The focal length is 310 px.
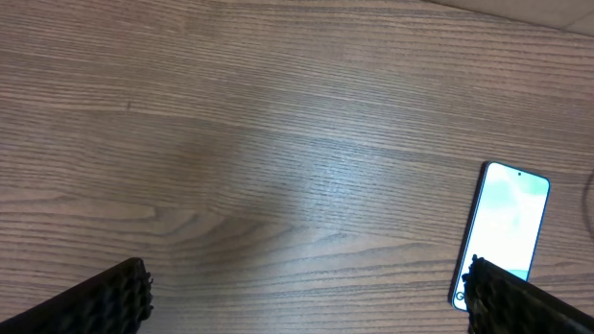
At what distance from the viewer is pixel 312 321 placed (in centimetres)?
30.8

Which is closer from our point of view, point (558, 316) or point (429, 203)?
point (558, 316)

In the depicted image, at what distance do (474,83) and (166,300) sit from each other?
0.386m

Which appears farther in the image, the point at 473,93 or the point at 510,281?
the point at 473,93

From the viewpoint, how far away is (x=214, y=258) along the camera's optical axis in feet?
0.988

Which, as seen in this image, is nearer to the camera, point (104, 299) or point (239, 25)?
point (104, 299)

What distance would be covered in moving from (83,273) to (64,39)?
22.1 cm

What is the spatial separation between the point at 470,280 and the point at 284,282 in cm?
24.0

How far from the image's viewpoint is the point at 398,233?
320 mm

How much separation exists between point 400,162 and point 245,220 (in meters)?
0.169

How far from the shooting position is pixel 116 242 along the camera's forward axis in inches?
11.52

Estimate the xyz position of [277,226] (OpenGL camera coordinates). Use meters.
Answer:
(-0.019, -0.058, -0.308)

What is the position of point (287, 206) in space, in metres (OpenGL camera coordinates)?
(-0.009, -0.039, -0.309)

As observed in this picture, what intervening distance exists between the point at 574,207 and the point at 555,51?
6.94 inches

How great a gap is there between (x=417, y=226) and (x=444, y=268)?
0.053 m

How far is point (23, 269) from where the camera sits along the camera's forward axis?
0.932 ft

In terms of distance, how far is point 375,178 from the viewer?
320 millimetres

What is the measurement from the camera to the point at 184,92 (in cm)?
30.4

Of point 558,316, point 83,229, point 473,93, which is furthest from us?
point 473,93

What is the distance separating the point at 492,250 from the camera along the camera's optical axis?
32.1cm

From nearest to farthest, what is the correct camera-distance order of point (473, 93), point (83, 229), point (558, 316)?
point (558, 316)
point (83, 229)
point (473, 93)

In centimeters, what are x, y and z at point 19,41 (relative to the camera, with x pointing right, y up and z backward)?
(-26.0, 11.7, -29.1)

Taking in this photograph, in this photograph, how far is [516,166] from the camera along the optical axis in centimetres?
33.5
